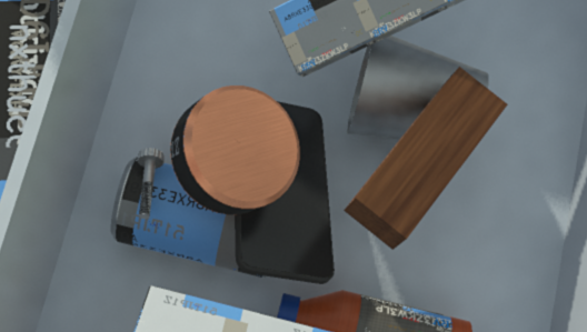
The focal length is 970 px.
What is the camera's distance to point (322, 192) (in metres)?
0.711

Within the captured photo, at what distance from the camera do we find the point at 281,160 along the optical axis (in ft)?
2.155

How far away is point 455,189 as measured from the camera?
78.1 cm

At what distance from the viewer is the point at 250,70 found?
0.797 m

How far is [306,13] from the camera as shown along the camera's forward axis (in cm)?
69.5

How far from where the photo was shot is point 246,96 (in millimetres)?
655

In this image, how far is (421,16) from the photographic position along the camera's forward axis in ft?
2.264

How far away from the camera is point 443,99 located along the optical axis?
685 mm

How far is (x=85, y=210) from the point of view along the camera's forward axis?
2.464 feet
